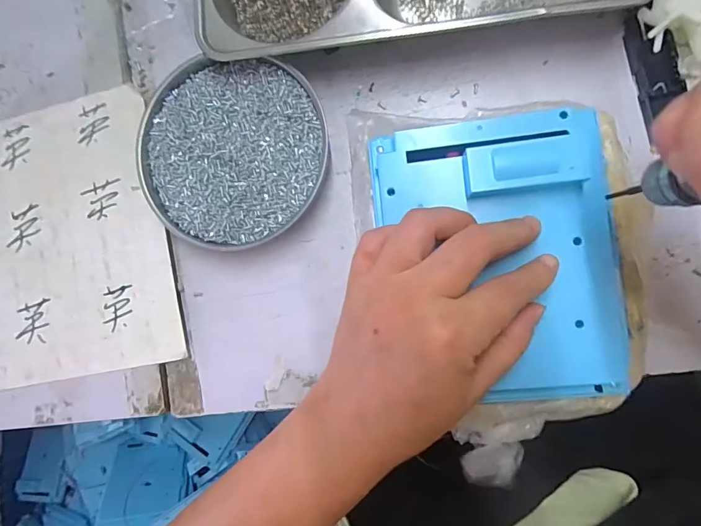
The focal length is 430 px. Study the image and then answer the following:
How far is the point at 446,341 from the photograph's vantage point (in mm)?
183

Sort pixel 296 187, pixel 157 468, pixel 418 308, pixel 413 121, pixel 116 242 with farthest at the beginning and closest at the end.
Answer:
pixel 157 468, pixel 116 242, pixel 296 187, pixel 413 121, pixel 418 308

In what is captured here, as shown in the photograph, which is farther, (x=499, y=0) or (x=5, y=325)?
(x=5, y=325)

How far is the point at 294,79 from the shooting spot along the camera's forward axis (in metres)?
0.289

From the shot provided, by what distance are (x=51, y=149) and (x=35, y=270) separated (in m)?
0.097

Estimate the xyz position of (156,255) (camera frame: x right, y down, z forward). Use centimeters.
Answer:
(-14.4, -0.6, 31.7)

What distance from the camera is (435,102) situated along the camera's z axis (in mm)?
298

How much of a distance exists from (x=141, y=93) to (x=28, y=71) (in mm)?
101

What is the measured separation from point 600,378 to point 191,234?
0.887ft

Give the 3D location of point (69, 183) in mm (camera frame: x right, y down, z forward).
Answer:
(-221, -63, 337)

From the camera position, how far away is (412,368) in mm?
187

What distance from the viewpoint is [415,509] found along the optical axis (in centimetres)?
37.5

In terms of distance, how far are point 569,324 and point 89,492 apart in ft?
3.188

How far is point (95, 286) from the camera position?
330 mm

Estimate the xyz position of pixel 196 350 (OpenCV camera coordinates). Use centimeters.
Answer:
(-11.8, 6.7, 32.7)

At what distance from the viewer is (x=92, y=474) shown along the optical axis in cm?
83.0

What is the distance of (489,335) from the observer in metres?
0.193

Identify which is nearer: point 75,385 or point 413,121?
point 413,121

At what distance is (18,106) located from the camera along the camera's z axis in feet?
1.124

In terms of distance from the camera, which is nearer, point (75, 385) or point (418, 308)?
point (418, 308)

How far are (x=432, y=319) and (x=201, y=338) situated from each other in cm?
20.7

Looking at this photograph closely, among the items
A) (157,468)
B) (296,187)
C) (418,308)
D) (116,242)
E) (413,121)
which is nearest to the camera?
(418,308)

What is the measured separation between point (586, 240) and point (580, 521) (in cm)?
20.7
